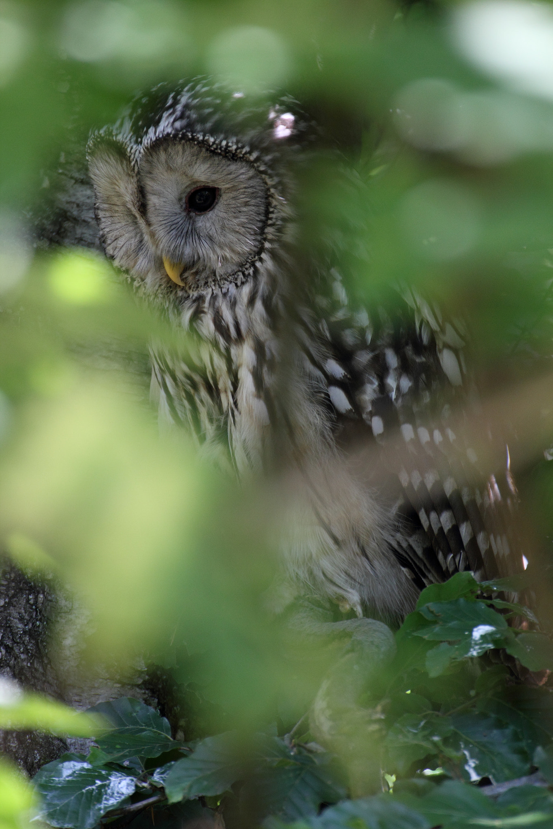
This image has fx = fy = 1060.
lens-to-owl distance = 66 centimetres
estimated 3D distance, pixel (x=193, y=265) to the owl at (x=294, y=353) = 10 centimetres
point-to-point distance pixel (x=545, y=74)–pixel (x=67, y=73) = 15 centimetres
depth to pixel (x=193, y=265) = 71 centimetres
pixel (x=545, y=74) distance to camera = 31 centimetres
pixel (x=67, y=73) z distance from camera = 34 centimetres
